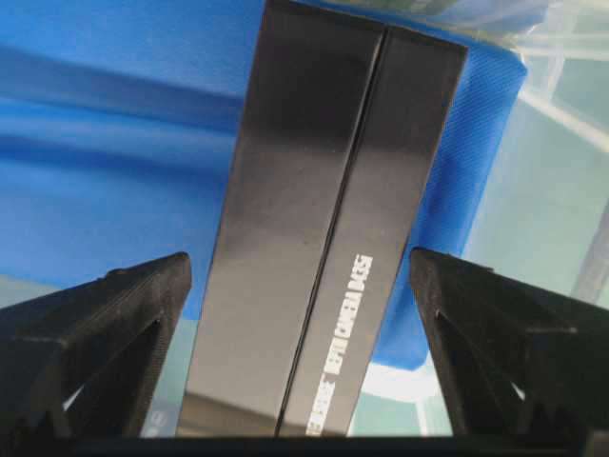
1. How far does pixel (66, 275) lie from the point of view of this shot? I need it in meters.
0.287 meters
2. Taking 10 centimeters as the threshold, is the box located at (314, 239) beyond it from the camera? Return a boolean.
true
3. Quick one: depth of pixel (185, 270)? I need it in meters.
0.160 meters
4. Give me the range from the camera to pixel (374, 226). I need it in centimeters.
16.8 centimeters
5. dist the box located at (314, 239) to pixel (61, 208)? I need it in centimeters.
15.3 centimeters
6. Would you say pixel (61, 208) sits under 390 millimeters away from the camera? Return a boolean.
true
